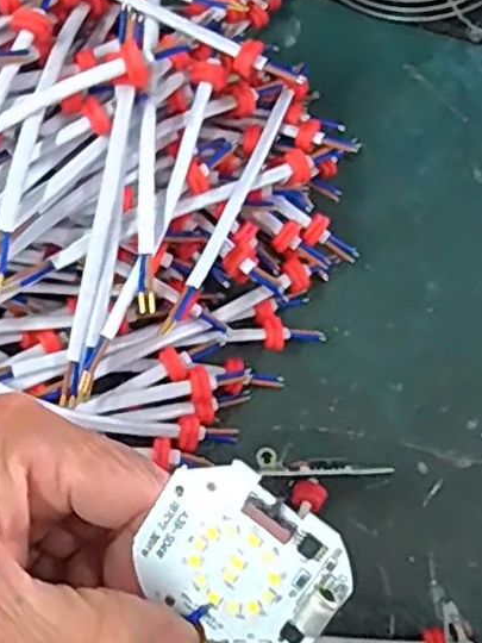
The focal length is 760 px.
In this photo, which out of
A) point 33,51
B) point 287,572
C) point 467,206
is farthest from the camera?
point 467,206

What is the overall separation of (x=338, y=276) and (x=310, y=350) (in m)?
0.036

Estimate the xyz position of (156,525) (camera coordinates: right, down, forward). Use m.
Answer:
(-0.021, 0.050, 0.192)

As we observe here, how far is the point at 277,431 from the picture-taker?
1.004 feet

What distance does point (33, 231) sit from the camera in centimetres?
26.3

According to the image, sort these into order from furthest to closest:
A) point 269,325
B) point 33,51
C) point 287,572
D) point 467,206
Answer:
point 467,206 → point 269,325 → point 33,51 → point 287,572

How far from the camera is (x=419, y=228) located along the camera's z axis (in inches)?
13.34

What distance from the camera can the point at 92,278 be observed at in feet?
0.868

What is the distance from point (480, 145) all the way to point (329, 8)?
10.4 centimetres

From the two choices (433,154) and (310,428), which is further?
(433,154)

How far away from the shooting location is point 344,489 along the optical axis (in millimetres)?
301

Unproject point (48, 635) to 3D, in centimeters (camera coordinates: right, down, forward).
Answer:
(-4.1, 6.6, 16.7)

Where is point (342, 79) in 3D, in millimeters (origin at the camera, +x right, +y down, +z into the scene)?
(50, -118, 362)

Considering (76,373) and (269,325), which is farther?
(269,325)

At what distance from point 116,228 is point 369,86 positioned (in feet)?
0.548

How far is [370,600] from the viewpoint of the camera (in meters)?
0.289

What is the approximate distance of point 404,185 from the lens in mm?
345

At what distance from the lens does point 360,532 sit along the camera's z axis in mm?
297

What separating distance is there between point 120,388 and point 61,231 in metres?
0.062

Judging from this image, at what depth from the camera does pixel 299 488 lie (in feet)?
0.955

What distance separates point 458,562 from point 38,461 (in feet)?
0.581

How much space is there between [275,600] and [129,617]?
0.112 ft

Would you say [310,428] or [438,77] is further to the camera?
[438,77]
